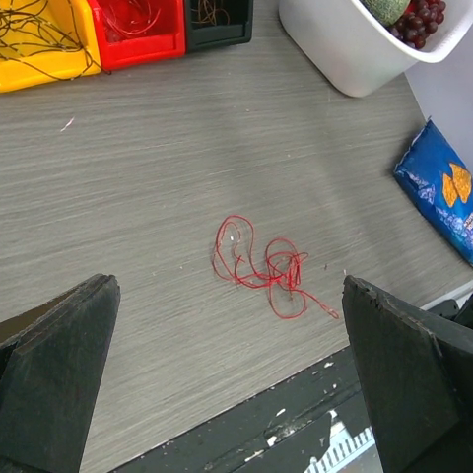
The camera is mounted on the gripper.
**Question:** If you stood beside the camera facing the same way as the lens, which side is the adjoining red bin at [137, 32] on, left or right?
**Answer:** left

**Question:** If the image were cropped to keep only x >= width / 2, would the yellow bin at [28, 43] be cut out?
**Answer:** yes

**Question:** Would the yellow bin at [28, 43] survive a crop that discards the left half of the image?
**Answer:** no

